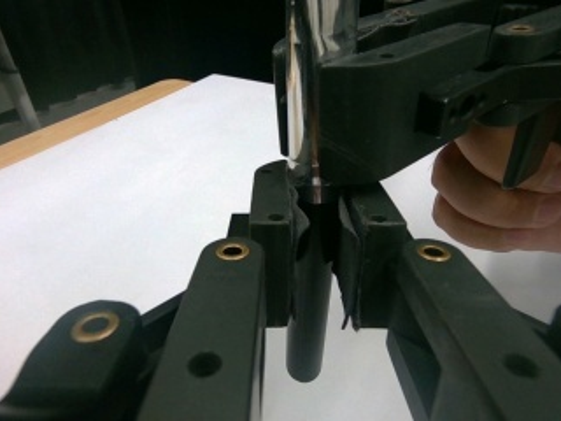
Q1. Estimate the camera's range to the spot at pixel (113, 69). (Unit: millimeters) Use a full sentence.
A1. In this image, the depth of the spot at pixel (113, 69) is roughly 2296 mm.

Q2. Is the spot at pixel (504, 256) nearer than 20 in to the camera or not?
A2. Yep.

